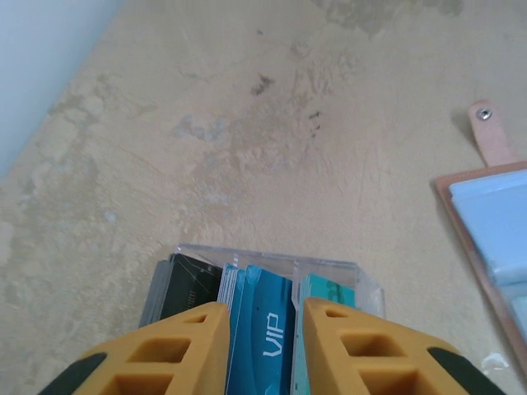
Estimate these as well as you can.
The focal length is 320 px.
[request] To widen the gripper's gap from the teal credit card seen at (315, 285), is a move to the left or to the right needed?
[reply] left
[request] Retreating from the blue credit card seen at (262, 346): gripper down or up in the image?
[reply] up
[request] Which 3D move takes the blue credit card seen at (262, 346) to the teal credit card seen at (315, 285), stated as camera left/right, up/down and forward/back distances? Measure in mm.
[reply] right: 29 mm, up: 26 mm, forward: 13 mm
